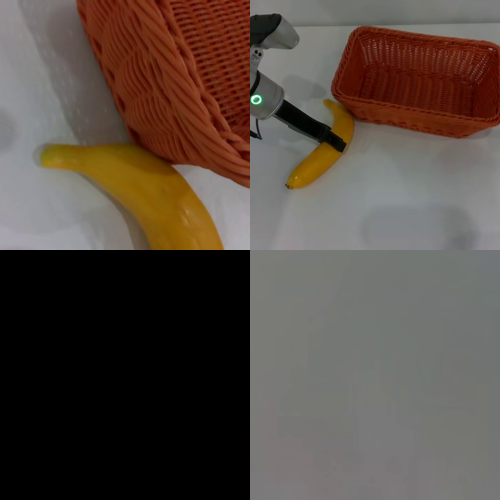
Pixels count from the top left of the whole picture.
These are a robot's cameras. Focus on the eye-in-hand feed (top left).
> Ranking the spot at pixel (x=120, y=210) and the spot at pixel (x=6, y=207) by distance from the camera, which comes out farther?
the spot at pixel (x=120, y=210)
> What's the distance from my viewpoint to the banana at (x=162, y=200)?
17 cm
> I want to know how far the spot at pixel (x=240, y=41) is from the camera.
29 cm
> Is the gap between the camera and the spot at pixel (x=215, y=122) smaller than 8.8 cm?
no
> Give me the depth of the spot at pixel (x=179, y=102).
13 cm
> Determine the distance from the spot at pixel (x=240, y=41) to the spot at pixel (x=20, y=56).
19 cm
> how about the spot at pixel (x=192, y=229), is it farther than 31 cm from the camera
no
